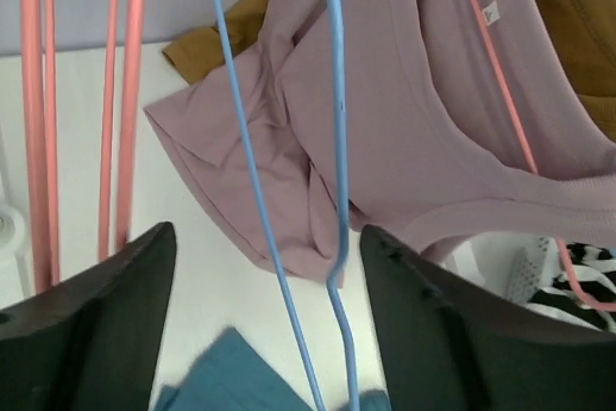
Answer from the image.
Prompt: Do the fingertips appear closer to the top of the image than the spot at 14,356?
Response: yes

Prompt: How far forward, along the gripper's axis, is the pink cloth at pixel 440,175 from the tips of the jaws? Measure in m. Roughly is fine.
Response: approximately 0.14 metres

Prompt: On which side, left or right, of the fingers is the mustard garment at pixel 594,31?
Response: right

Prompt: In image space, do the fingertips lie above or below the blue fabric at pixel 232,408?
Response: above

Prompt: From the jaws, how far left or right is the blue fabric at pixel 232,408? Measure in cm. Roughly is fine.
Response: 4 centimetres to the left

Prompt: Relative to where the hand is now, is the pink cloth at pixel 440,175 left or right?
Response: right

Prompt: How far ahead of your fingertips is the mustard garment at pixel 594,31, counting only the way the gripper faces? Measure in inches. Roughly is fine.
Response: approximately 6 inches

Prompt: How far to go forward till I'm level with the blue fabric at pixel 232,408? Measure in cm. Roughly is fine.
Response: approximately 4 centimetres

